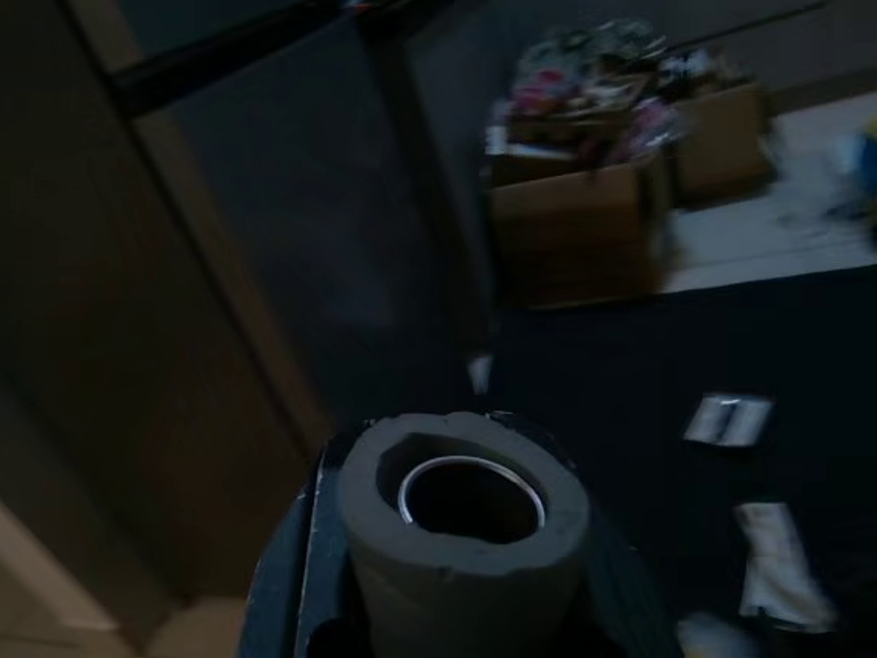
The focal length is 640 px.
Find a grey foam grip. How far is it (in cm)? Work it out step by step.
Position in the image: (453, 613)
Edge pixels: (352, 559), (580, 559)
Size in pixels = 580 - 352 = 228 px
Real size ~ 2.3 cm
Depth = focal length * real size / size in pixels = 640 * 2.3 / 228 = 6.5 cm
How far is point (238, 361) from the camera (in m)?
0.799
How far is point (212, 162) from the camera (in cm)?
69.7
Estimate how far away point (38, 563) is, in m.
1.077
